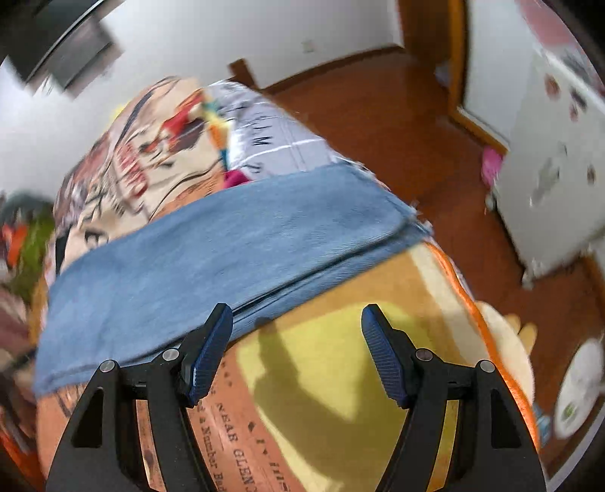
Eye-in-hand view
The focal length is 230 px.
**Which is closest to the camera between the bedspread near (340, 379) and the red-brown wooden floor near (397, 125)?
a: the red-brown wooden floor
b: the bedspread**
b: the bedspread

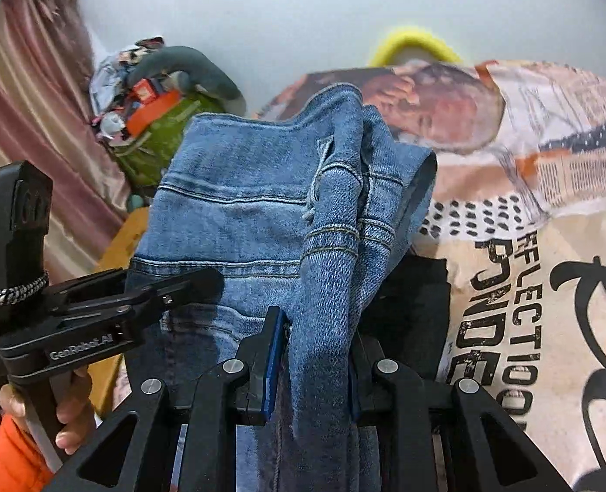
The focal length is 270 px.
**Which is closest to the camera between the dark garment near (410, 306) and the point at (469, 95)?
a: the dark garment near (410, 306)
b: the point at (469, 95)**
a: the dark garment near (410, 306)

